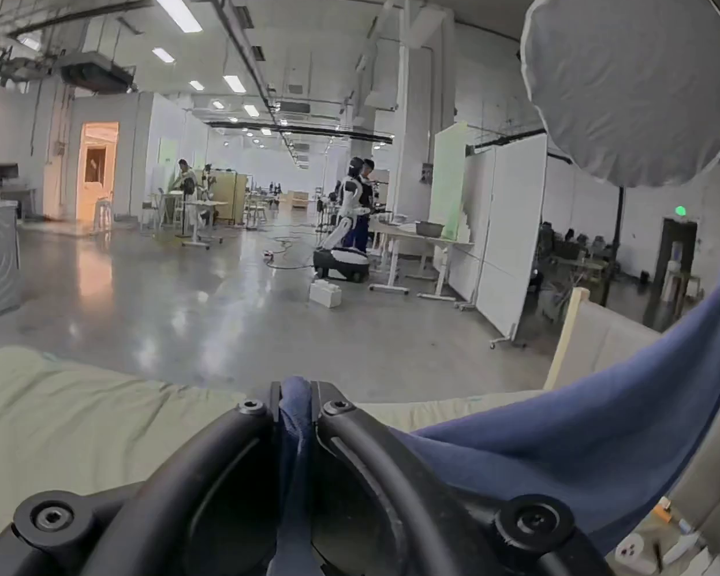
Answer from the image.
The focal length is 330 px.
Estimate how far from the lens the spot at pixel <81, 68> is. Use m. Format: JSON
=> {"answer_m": 3.33}
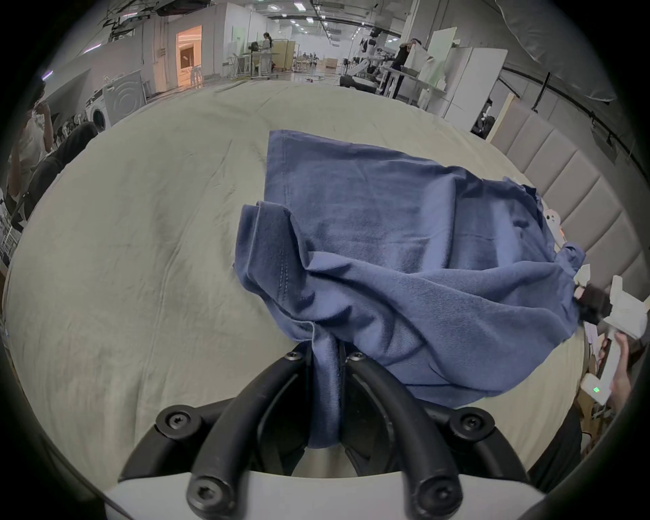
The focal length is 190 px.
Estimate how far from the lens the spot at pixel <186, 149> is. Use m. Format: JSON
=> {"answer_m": 0.17}
